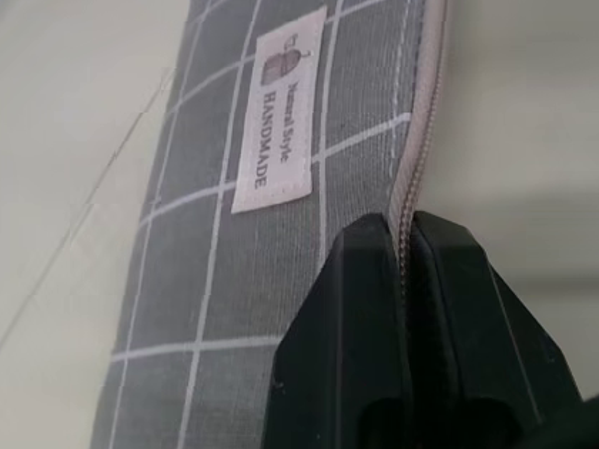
**Question:** Measure pixel 507,251 to pixel 273,73, straight line. Report lengths in centimetres. A rough figure will do. Return JSON.
**Answer:** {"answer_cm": 8}

**Question:** Who's farther from the camera here, pixel 273,73 or pixel 134,119? Return JSON.
**Answer:** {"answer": "pixel 134,119"}

**Question:** How far from the camera would you say pixel 308,243 is? Report lengths in centimetres. A rough figure will do. Return JSON.
**Answer:** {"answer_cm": 12}

**Question:** Report the depth value at pixel 488,374. Report lengths in centimetres. A rough figure will do. Return JSON.
**Answer:** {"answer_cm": 6}

**Question:** I'm wondering how far pixel 488,374 is from pixel 308,243. Report lengths in centimetres. A rough figure will do. Return JSON.
**Answer:** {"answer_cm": 7}

**Question:** Say the depth of pixel 507,251. Report lengths in centimetres. A rough figure will do. Return JSON.
**Answer:** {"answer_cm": 11}

**Question:** How distant is pixel 134,119 from pixel 338,178? Report lengths in centimetres. A rough figure will do. Return JSON.
**Answer:** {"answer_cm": 17}

**Question:** How far from the camera would you say pixel 338,178 is? Report lengths in centimetres. A rough figure will do. Return JSON.
**Answer:** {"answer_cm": 12}

